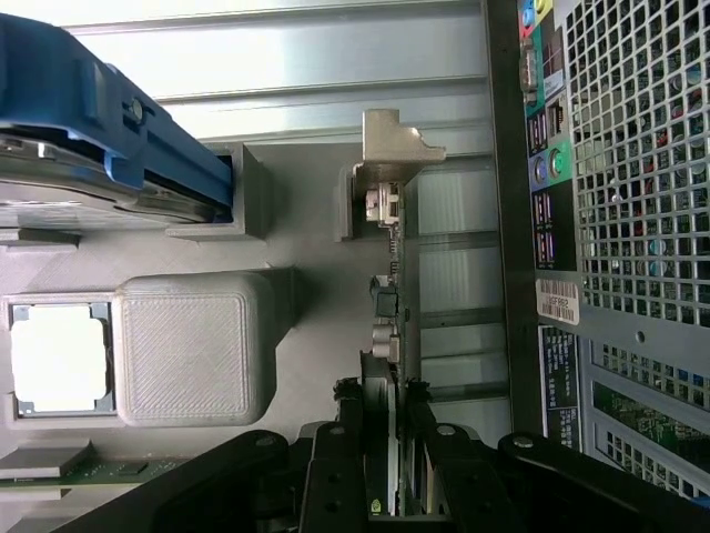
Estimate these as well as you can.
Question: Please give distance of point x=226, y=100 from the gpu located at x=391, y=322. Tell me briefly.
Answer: About 14.8 centimetres apart.

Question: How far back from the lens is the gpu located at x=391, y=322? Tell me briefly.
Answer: It's 15.6 centimetres away.

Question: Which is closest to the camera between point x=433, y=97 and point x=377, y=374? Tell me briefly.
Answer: Point x=377, y=374 is nearer the lens.

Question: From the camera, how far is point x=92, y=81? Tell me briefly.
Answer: 7.6 centimetres from the camera.

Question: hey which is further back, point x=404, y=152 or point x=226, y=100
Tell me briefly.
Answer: Looks like point x=226, y=100.

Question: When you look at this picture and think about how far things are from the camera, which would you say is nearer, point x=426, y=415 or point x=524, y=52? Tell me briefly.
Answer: It looks like point x=426, y=415 is nearer.

